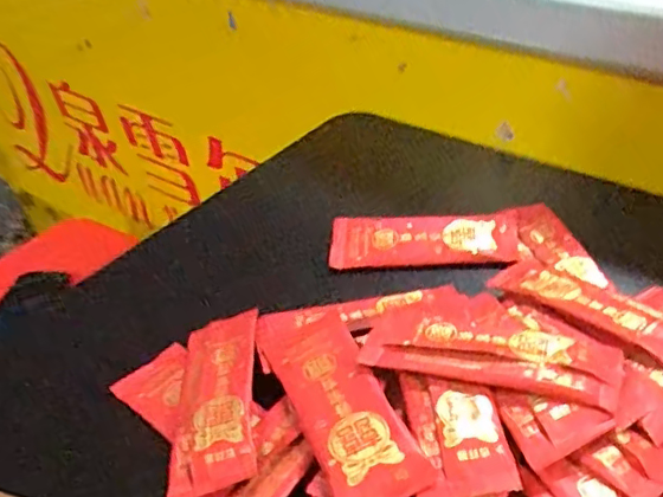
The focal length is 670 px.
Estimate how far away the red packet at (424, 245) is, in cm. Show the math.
Opposite edges: (330, 244), (520, 240)
Actual span ≈ 14.0 cm
Span in the image = √((520 - 330)² + (244 - 240)²) = 190 px
Distance from the camera = focal length · actual span / span in the image = 670 · 14.0 / 190 = 49.4 cm
